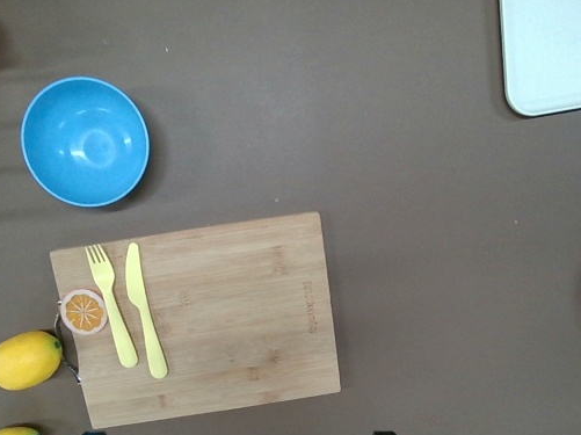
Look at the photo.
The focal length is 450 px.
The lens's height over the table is 22.0 inches.
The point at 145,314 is 0.7 inches above the table.
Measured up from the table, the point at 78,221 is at 0.0 inches.
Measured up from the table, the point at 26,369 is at 2.1 inches.
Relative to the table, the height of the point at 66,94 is 1.5 inches.
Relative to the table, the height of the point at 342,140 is 0.0 inches.
